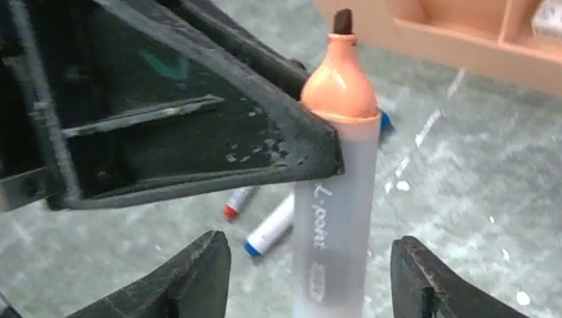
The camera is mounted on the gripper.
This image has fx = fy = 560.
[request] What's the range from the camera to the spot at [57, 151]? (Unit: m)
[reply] 0.168
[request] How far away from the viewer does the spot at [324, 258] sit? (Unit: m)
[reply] 0.162
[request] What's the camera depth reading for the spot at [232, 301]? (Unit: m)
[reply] 0.410
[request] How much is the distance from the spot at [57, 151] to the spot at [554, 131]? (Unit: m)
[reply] 0.310
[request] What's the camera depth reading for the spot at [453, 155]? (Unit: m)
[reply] 0.383
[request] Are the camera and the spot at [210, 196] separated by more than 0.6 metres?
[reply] No
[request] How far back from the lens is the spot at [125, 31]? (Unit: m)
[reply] 0.164
